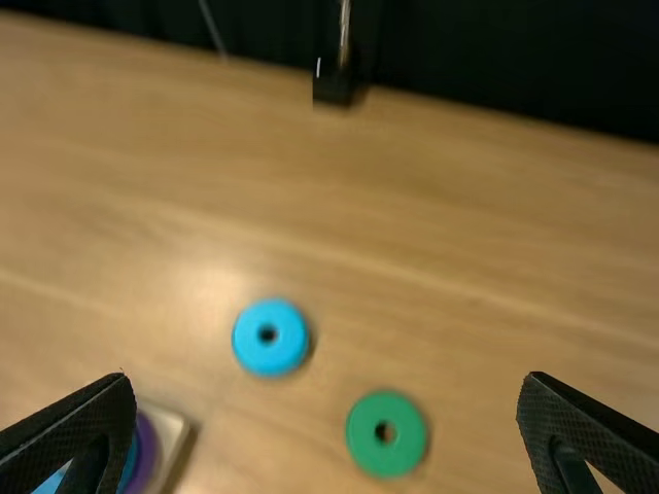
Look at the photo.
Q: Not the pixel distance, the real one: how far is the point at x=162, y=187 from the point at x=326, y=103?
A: Around 20.7 cm
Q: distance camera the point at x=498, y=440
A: Around 29.0 cm
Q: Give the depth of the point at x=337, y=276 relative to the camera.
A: Around 35.8 cm
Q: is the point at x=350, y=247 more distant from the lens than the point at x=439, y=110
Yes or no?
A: No
